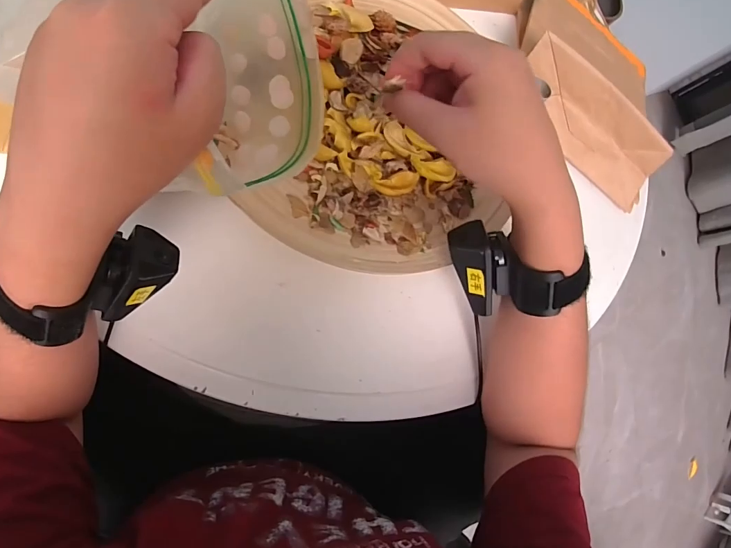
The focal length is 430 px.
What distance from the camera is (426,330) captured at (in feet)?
1.184

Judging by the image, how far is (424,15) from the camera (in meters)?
0.365

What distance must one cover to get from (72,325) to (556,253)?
275 mm

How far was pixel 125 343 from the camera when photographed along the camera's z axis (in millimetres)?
294

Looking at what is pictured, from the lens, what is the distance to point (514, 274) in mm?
279

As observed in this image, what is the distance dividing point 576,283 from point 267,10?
253 millimetres

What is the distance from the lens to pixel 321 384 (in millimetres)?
334

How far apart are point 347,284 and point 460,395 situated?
5.59 inches

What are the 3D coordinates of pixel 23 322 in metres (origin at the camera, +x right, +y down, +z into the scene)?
(-0.158, 0.020, 0.150)

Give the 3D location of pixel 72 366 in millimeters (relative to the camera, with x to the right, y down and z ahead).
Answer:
(-197, 61, 235)

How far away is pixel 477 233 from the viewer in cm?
28.3

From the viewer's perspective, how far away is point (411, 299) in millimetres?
361

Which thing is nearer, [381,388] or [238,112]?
[238,112]

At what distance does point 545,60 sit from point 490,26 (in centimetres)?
10.9

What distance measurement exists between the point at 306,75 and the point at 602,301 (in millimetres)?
388

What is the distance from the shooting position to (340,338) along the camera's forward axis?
0.341 meters

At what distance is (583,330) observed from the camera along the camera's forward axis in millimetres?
293

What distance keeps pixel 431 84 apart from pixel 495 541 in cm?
32.3

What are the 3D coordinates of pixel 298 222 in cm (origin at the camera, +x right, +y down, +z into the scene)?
(-4.8, -3.8, 30.6)
